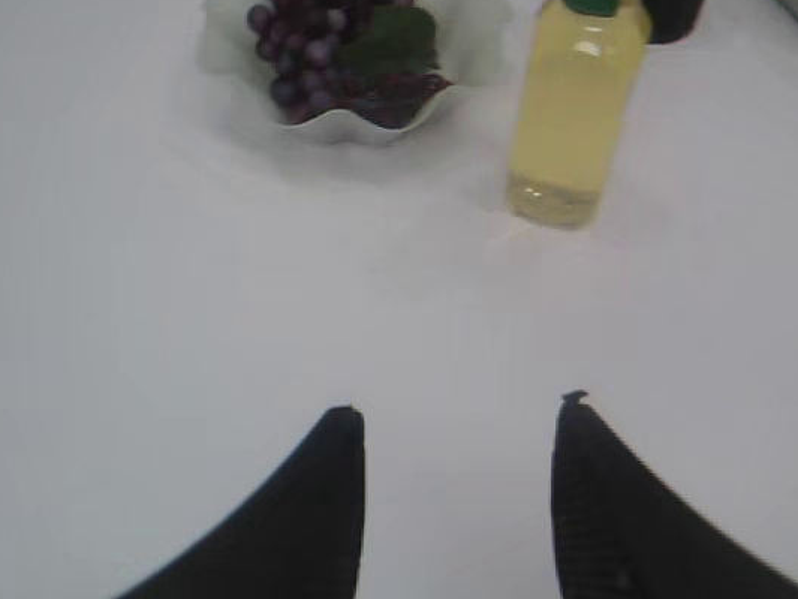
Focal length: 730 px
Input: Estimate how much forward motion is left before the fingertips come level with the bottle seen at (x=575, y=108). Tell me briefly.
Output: Still 300 mm.
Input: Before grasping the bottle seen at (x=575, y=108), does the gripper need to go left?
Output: No.
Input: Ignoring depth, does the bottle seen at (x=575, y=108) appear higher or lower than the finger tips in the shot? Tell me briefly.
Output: In the shot, the bottle seen at (x=575, y=108) appears higher than the finger tips.
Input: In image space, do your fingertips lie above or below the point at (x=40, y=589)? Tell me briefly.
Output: In the shot, the fingertips are above the point at (x=40, y=589).
